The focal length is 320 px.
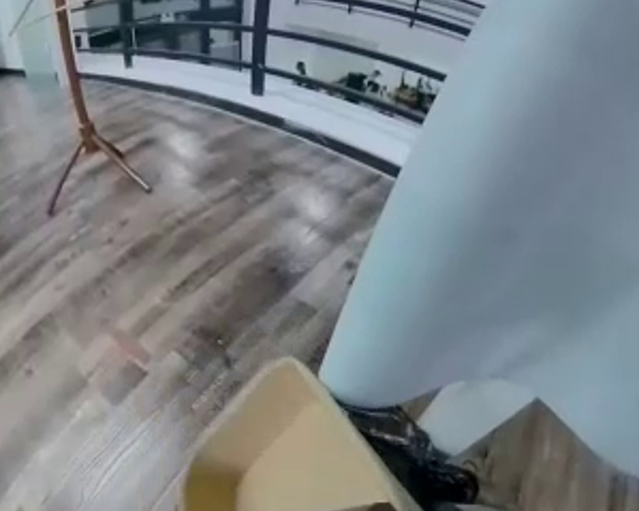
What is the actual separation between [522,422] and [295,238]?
776 mm

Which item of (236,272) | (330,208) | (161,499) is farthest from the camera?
(330,208)

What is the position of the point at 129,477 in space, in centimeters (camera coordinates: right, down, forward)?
(-38.4, 37.8, 49.8)

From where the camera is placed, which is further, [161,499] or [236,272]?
[236,272]

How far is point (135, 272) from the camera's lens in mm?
865

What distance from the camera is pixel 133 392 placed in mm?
623

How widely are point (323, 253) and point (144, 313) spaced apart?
0.48 m

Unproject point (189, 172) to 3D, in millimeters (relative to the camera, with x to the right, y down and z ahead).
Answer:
(-475, -311, 1231)

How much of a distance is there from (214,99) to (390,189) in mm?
1052

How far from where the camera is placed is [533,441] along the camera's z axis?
49.5 centimetres

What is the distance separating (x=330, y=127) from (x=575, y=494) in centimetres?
152.6

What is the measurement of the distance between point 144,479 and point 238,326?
0.38 m

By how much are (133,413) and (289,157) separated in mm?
1041

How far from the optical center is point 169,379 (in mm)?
647

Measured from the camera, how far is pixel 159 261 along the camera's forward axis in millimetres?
894

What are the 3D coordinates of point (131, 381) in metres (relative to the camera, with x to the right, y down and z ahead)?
(-0.412, 0.240, 0.640)

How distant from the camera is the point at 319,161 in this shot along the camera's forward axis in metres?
1.32

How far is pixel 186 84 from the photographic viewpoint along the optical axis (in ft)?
5.87

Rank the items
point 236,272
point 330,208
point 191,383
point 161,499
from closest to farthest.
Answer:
point 161,499 → point 191,383 → point 236,272 → point 330,208

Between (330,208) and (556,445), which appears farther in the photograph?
(330,208)

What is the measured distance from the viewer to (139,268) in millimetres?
875

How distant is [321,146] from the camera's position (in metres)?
1.41
